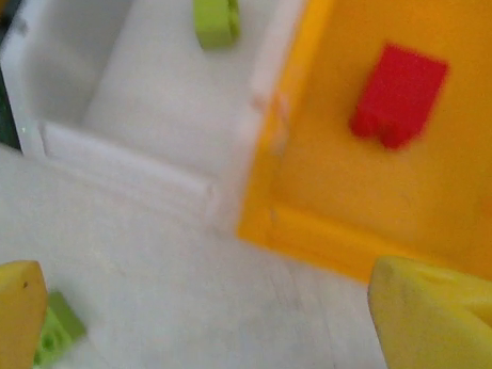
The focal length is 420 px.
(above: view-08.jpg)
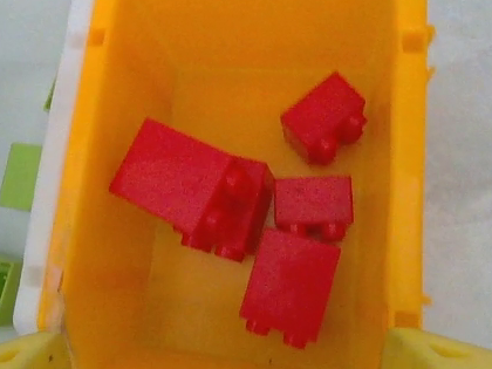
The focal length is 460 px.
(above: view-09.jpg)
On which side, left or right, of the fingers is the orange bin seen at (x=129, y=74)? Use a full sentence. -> The orange bin seen at (x=129, y=74) lies to the gripper's left.
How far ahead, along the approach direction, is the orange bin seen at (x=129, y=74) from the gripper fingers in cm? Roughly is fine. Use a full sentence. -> The approach-axis offset between the TCP and the orange bin seen at (x=129, y=74) is 12 cm.
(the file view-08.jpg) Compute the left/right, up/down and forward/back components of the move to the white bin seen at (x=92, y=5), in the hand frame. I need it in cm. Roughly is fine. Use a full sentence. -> The hand-frame displacement from the fingertips to the white bin seen at (x=92, y=5) is 6 cm to the left, 3 cm up and 16 cm forward.
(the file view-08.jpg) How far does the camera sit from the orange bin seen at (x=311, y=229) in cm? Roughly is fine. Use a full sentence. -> Relative to the camera, the orange bin seen at (x=311, y=229) sits at a depth of 18 cm.
